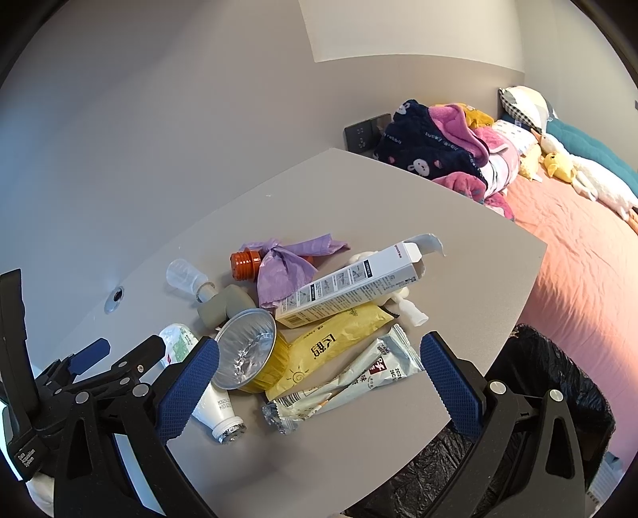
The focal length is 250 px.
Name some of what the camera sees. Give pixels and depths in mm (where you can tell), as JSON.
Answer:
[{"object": "white wrapper", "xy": [342, 382], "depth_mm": 195}, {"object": "black-lined trash bin", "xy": [586, 405]}, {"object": "white box", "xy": [351, 285], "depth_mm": 212}, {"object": "yellow packet", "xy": [330, 346], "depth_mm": 214}]

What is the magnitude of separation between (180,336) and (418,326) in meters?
0.252

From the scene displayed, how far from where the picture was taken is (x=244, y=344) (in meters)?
0.239

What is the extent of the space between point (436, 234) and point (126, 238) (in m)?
0.534

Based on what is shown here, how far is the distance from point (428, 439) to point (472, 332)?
0.115m

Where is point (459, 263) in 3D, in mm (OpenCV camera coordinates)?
(171, -5, 265)

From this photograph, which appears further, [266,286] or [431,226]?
[431,226]

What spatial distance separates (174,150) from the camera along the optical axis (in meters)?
0.342

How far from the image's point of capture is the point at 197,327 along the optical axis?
0.924 ft

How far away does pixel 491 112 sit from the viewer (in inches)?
39.28

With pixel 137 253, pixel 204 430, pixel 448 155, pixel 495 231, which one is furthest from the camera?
pixel 448 155

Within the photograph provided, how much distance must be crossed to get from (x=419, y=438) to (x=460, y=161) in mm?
521

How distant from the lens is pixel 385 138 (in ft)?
1.811

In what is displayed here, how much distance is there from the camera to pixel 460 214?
31.8cm

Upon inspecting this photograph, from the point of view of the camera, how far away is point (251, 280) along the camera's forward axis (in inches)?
12.19

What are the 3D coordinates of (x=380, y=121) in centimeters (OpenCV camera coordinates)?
(16.7, -40.2, 57.2)

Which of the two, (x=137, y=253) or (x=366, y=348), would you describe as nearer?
(x=366, y=348)

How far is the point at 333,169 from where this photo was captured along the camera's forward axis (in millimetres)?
471
